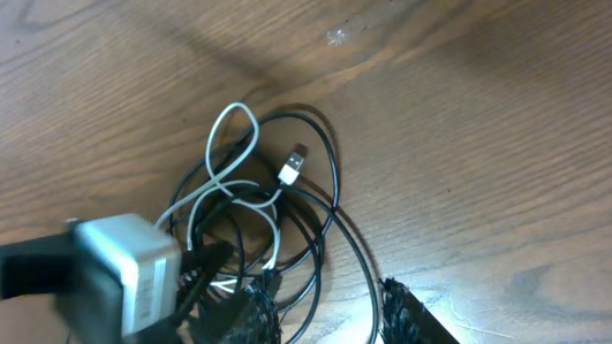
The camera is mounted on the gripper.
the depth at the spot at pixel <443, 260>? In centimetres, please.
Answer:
Roughly 28.1 cm.
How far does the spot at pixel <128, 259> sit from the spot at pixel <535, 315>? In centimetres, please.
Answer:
26.6 cm
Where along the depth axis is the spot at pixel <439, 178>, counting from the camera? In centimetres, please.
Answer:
Estimated at 28.3 cm.
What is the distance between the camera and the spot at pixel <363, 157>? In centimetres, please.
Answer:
Depth: 30.6 cm.
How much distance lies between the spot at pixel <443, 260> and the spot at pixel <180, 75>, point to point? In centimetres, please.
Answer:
About 29.8 cm apart.
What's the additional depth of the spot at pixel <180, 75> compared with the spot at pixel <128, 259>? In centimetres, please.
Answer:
The gap is 21.4 cm.
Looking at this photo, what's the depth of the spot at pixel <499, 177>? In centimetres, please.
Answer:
It's roughly 26.7 cm from the lens.
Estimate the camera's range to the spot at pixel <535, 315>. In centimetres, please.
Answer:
About 25.6 cm from the camera.
